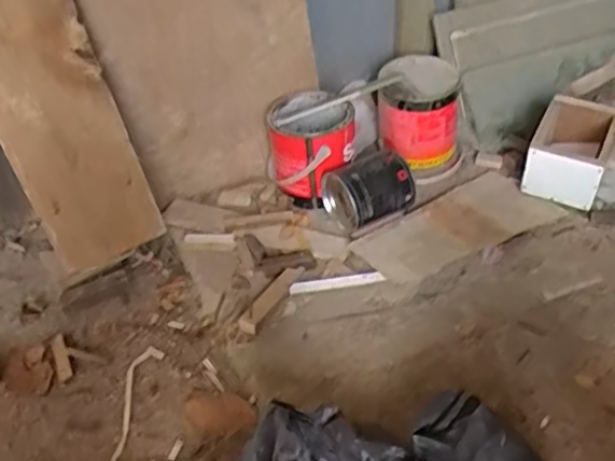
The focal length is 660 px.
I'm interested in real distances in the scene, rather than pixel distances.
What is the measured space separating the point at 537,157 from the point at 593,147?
4.41 inches

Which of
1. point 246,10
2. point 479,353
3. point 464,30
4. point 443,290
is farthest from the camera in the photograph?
point 464,30

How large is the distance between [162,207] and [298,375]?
0.472 metres

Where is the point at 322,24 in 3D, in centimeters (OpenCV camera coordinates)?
(2.8, -37.7, 120.4)

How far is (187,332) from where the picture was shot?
102.8cm

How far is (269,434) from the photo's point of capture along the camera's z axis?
0.672 meters

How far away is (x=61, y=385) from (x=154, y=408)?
16.1 centimetres

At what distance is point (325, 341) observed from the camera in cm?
95.1

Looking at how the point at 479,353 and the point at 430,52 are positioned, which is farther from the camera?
the point at 430,52

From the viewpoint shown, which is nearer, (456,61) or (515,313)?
(515,313)

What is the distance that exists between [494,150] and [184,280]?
638mm

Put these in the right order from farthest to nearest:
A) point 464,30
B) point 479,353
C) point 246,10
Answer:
point 464,30
point 246,10
point 479,353

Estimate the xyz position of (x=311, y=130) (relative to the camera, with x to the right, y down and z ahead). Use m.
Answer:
(0.008, -0.178, 1.182)

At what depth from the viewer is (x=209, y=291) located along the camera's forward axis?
42.02 inches

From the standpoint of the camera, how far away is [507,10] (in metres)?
1.315

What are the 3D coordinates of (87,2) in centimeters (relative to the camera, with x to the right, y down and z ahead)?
(-34.3, -35.6, 104.7)

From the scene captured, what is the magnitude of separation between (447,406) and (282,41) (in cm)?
73.1

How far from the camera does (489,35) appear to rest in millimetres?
1284

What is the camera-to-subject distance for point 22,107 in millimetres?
1033

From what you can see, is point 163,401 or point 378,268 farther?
point 378,268

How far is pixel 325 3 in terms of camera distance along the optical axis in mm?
1190

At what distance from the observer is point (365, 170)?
1.116m

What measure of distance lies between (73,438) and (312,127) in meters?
0.632
